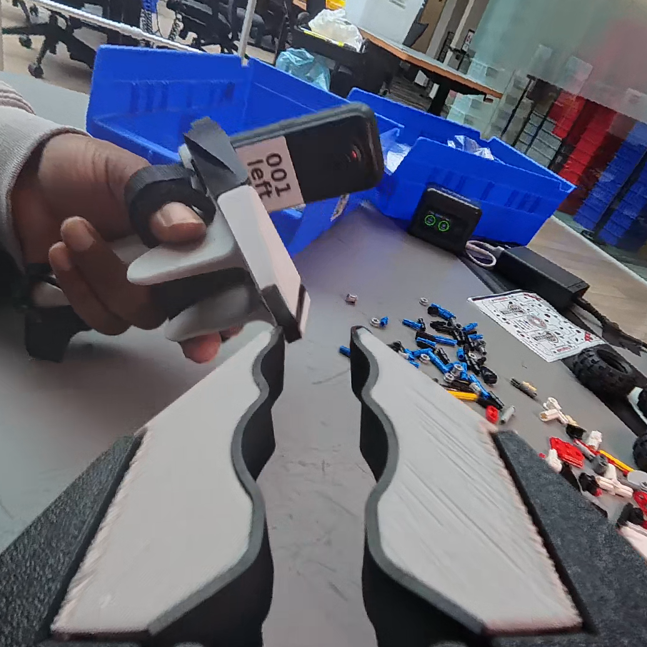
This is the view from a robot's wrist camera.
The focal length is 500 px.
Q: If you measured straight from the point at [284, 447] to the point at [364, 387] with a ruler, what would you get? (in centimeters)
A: 15.9 centimeters.
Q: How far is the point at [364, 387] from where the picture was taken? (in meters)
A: 0.123 meters.
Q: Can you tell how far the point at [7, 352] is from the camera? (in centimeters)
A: 26.1 centimeters.
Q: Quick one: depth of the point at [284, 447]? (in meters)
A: 0.269 meters.
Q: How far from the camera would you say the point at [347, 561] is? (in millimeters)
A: 221 millimeters.
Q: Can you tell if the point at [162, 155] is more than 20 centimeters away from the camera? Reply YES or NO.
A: YES.
